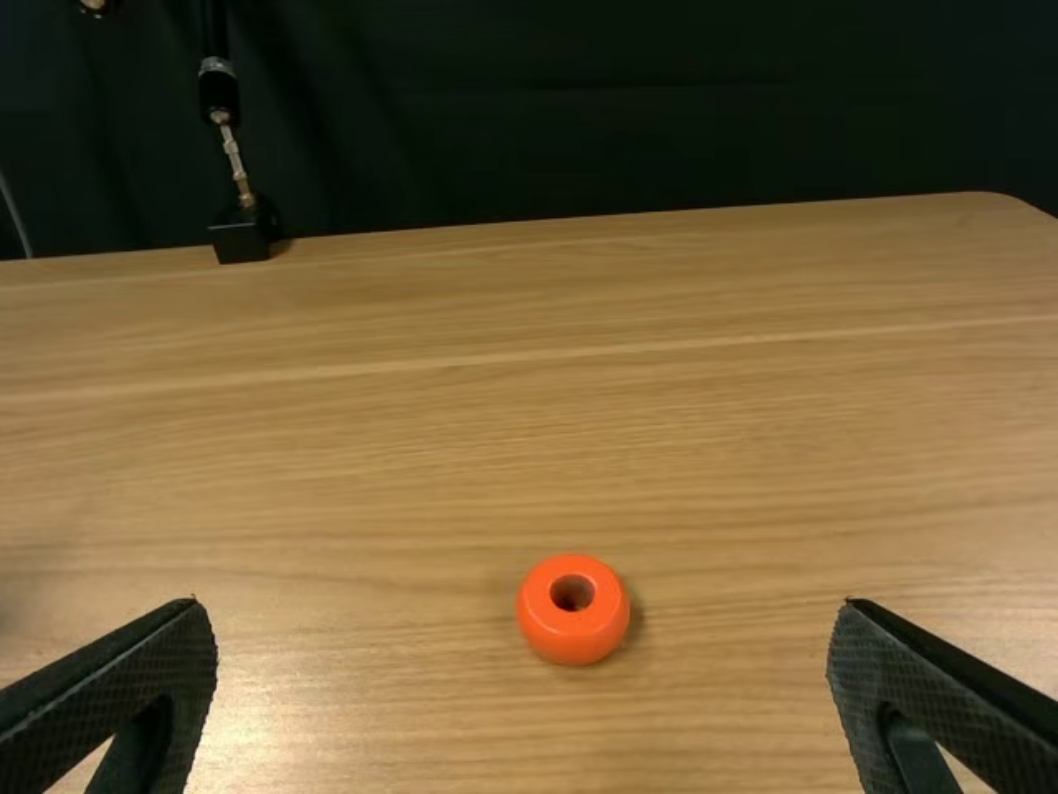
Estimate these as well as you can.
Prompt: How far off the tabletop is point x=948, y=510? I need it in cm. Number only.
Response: 0.0

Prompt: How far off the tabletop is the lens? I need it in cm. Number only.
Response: 22.7

